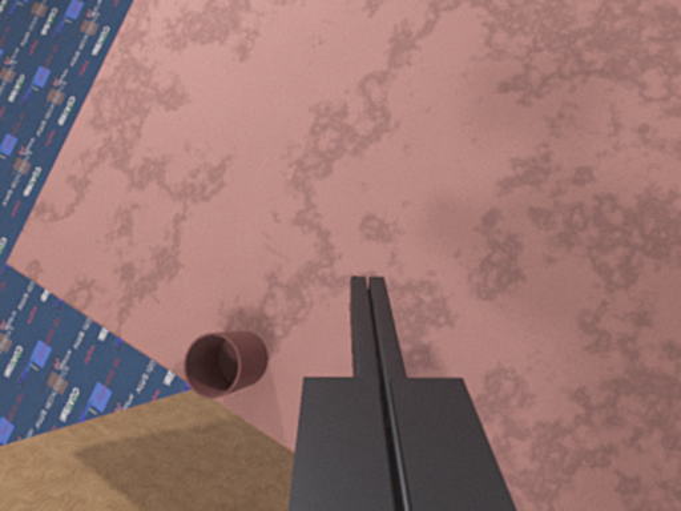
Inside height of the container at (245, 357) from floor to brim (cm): 3.7cm
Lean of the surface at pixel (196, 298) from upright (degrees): 90 degrees
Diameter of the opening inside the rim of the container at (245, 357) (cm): 3.6cm
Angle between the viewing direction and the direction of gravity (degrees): 17 degrees
